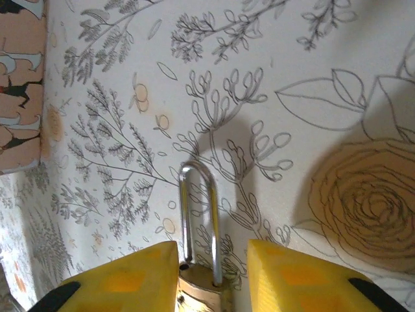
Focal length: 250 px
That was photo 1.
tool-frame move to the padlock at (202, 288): 0.4cm to the left; 2.9cm down; 0.7cm forward
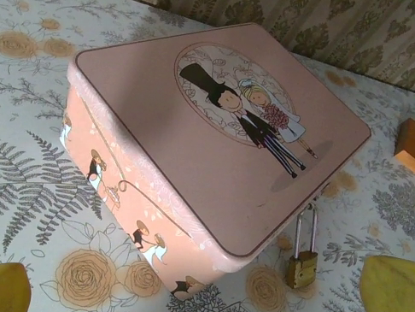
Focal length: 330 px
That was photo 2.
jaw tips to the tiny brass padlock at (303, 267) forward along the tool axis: 14.2cm
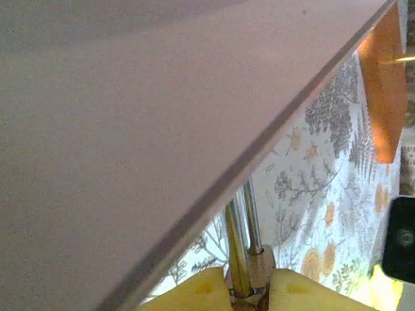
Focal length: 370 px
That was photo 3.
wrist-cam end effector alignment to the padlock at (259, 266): 0.1cm to the right; 0.9cm up
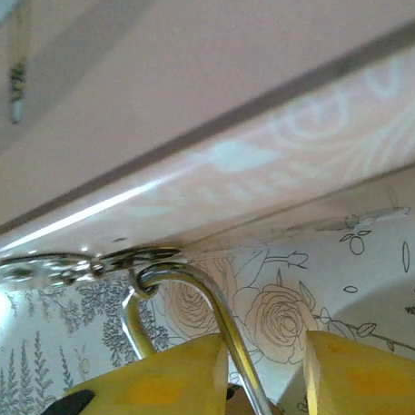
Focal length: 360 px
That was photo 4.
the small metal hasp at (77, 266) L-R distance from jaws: 3.4cm to the left
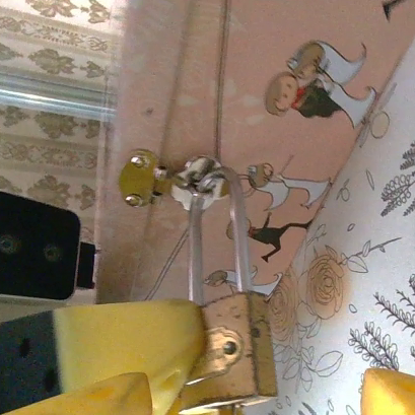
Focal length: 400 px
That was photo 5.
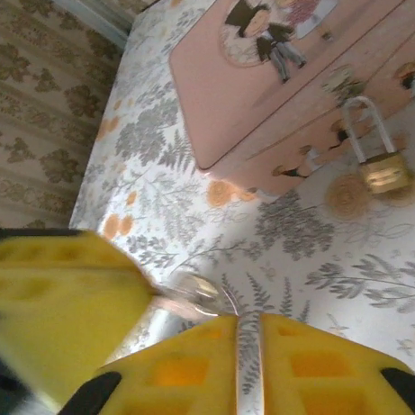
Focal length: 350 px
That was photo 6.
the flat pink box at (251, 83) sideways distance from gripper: 0.6cm to the right
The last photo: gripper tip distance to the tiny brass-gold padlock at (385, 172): 19.0cm
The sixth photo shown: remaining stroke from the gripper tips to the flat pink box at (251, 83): 21.0cm
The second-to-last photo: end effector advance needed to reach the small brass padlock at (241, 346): 0.5cm
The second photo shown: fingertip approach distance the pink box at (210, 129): 15.3cm
